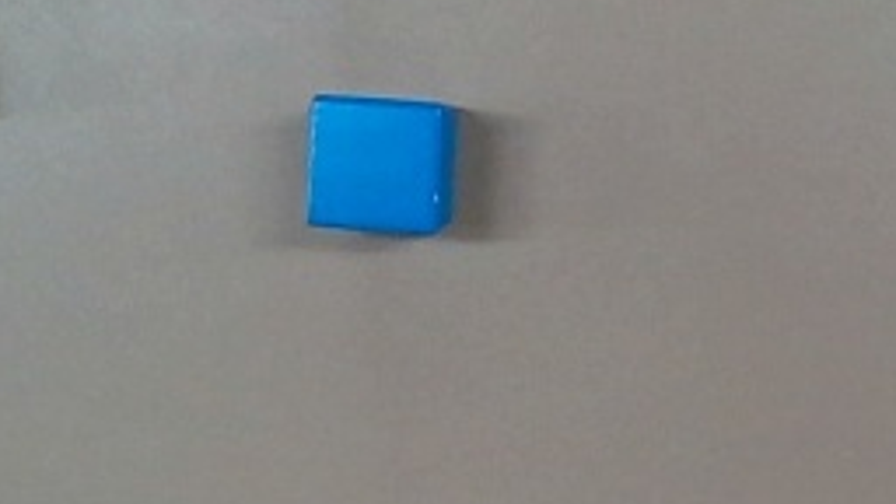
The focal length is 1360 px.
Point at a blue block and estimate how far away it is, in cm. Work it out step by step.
Location: (383, 152)
Edge pixels: (308, 161), (452, 169)
Apparent size = sqrt((452 - 308)^2 + (169 - 161)^2) = 144 px
Actual size ≈ 5.4 cm
Depth = focal length * actual size / apparent size = 1360 * 5.4 / 144 = 51.0 cm
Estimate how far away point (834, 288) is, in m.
0.56
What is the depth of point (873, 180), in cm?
54.7
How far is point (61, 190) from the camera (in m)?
0.56
